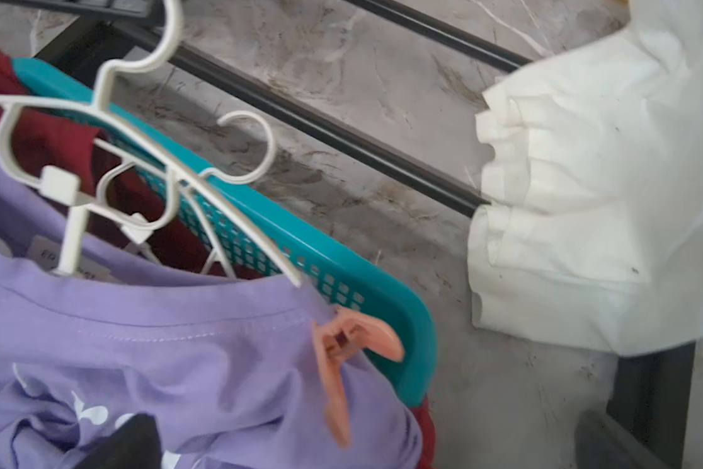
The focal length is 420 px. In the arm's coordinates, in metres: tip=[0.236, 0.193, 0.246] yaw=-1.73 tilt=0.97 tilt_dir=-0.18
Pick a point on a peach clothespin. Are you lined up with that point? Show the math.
Peach clothespin: pixel (354, 333)
Spot straight below the gripper: (362, 439)
Gap right in the picture ~ -0.004 m
Gap up in the picture ~ 0.039 m
Picture right, in the arm's axes = (cos(yaw), sin(yaw)) = (cos(-1.73), sin(-1.73)) = (-0.159, -0.987)
Picture up, in the arm's axes = (-sin(yaw), cos(yaw)) = (0.987, -0.159)
Move = gap right * picture right + gap up * picture up = -0.004 * (-0.159, -0.987) + 0.039 * (0.987, -0.159) = (0.039, -0.002) m
Target = tip + move = (0.236, 0.193) + (0.039, -0.002) = (0.275, 0.191) m
Length of the move = sqrt(0.039**2 + (-0.002)**2) = 0.039 m
Lined up (within 0.02 m)? 0.039 >= 0.02, so no
